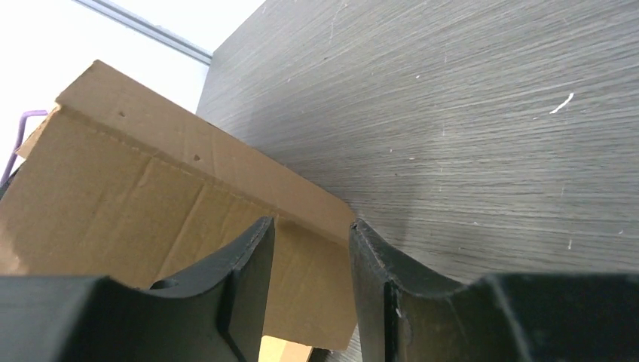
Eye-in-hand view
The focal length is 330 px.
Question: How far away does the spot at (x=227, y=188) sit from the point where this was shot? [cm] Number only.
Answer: 15.2

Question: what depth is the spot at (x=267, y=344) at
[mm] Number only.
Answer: 279

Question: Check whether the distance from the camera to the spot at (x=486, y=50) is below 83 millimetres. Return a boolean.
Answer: False

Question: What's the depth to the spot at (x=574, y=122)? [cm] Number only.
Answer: 15.1

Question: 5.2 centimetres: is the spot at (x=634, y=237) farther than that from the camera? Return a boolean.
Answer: True

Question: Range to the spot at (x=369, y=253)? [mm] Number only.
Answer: 99

